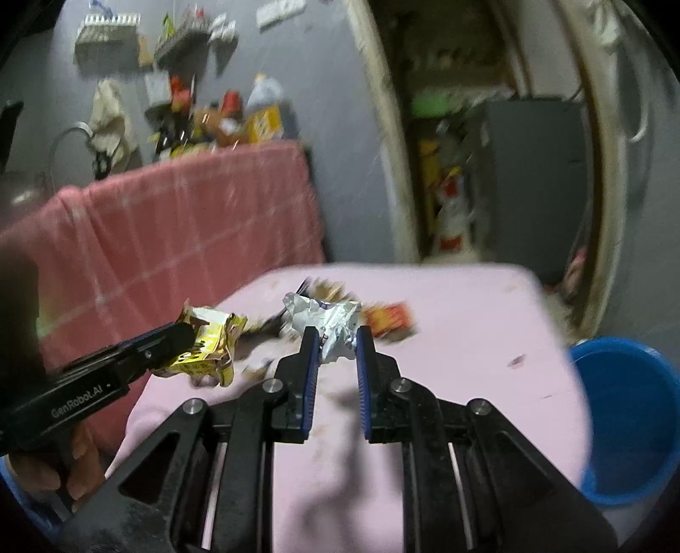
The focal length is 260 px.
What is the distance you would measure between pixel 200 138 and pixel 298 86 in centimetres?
35.0

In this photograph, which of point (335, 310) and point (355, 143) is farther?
point (355, 143)

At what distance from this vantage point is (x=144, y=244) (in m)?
0.287

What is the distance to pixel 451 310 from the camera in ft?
0.873

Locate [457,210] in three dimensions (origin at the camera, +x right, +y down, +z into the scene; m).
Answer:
(0.752, -0.363, 1.445)

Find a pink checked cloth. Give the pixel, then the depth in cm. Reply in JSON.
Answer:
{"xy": [179, 238], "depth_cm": 34.1}

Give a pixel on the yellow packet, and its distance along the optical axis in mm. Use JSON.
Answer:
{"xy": [208, 347], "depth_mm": 155}

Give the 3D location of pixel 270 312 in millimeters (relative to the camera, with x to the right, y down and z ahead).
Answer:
(-86, 57, 339)

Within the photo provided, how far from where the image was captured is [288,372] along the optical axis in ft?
0.287

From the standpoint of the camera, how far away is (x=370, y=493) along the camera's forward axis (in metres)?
0.114

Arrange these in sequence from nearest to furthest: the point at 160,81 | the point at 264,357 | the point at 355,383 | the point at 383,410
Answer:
the point at 383,410 < the point at 355,383 < the point at 264,357 < the point at 160,81

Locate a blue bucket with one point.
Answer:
(629, 417)

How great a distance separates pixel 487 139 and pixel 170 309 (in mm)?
1166

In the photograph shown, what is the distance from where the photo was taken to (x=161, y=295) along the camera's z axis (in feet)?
1.048

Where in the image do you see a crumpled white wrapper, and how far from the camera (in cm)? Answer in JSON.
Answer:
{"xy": [330, 326], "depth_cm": 16.0}

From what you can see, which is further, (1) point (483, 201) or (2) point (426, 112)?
(2) point (426, 112)

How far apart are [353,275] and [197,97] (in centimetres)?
94.3

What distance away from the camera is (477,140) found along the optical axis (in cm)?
98.0

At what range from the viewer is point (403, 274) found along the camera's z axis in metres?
0.376

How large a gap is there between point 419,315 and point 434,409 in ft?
0.733

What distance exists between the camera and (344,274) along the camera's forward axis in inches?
16.17
